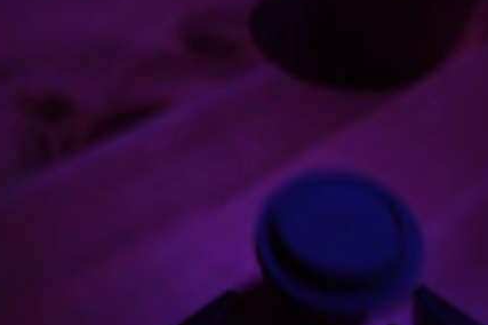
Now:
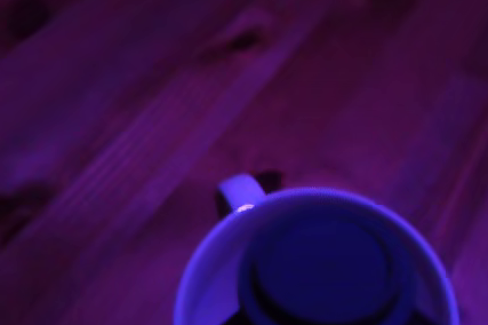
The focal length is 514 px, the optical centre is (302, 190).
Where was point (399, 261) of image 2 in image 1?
on the gripper
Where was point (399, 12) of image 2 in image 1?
out of view
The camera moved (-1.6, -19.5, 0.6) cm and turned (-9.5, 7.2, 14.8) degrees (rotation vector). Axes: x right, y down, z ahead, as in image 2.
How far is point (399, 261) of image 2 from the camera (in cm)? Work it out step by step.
Match in image 1: it moves with the camera, so can't triangulate
Depth by eye ≈ 8.8 cm
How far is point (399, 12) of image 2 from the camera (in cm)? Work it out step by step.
Match in image 1: out of view, so can't triangulate
Depth by eye ≈ 34.5 cm
